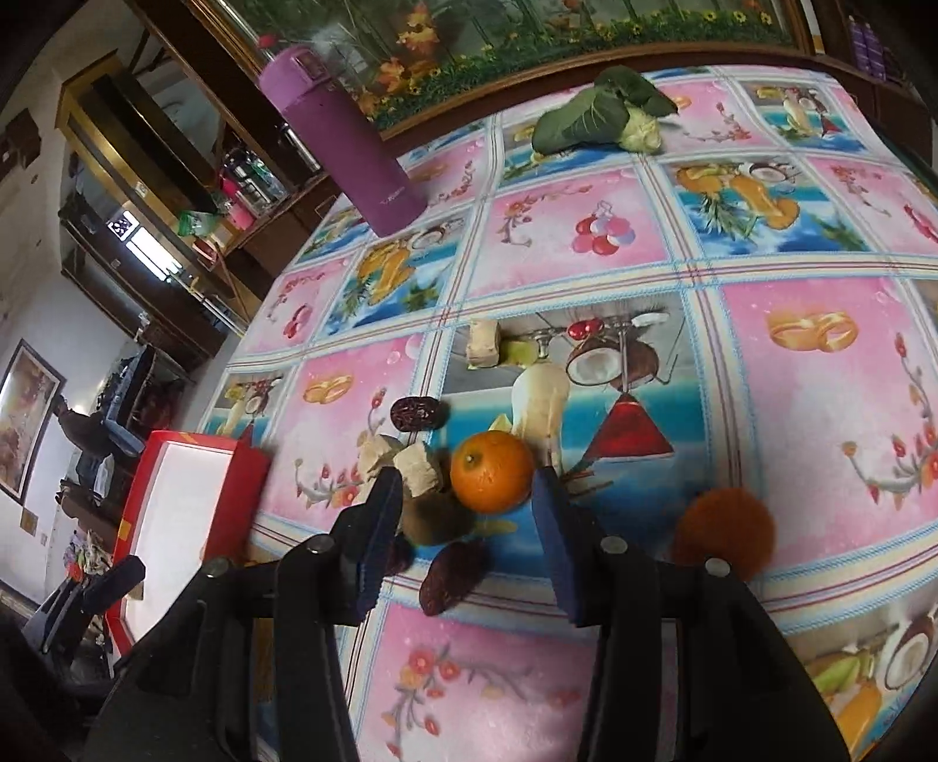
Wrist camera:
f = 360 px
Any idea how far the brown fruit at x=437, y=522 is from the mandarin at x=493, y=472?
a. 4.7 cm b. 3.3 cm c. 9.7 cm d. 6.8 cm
b
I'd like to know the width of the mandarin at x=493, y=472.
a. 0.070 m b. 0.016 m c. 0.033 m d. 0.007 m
c
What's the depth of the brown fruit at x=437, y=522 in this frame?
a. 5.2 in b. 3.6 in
a
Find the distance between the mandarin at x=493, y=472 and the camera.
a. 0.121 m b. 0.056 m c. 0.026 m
a
